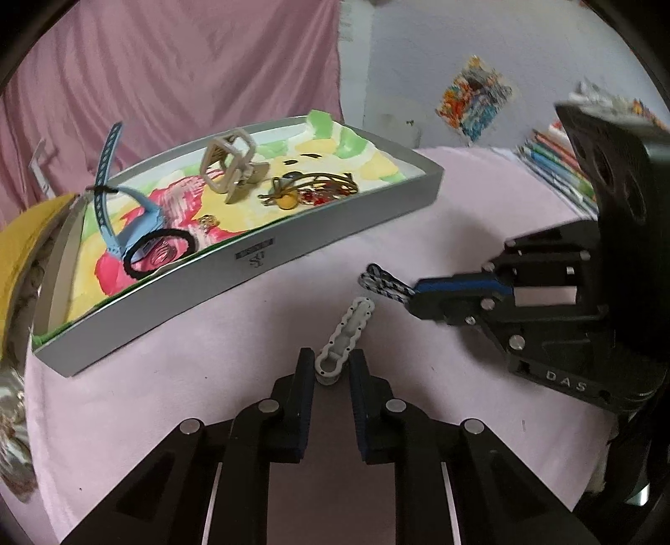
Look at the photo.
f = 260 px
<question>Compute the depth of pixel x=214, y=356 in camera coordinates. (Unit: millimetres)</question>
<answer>About 122 millimetres</answer>
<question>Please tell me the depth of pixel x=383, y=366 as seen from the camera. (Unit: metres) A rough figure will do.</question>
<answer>About 0.13 metres</answer>
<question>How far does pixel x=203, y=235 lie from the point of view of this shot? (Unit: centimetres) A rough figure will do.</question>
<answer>About 18 centimetres</answer>
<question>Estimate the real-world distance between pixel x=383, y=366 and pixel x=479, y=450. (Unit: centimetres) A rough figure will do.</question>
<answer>About 7 centimetres</answer>
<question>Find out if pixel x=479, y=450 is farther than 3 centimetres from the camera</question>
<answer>Yes</answer>
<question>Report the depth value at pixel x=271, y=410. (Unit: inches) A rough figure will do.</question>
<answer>About 3 inches</answer>
